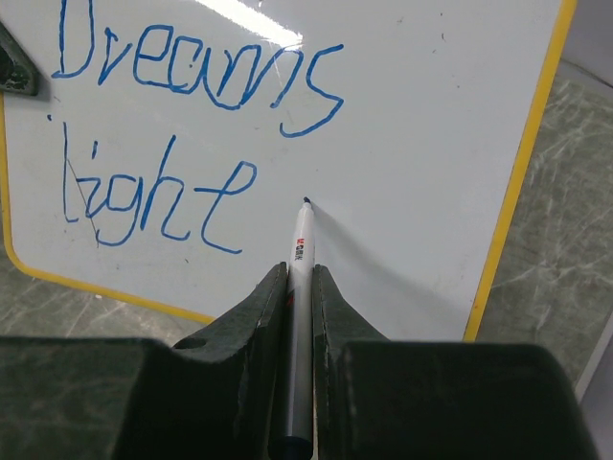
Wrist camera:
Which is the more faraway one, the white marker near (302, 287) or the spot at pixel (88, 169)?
the spot at pixel (88, 169)
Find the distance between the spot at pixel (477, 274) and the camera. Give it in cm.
18.6 cm
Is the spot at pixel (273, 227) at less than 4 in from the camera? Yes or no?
no
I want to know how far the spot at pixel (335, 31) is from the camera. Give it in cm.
17.5 cm
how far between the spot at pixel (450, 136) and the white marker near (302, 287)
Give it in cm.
10.3 cm
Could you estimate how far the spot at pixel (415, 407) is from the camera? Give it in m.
0.031 m
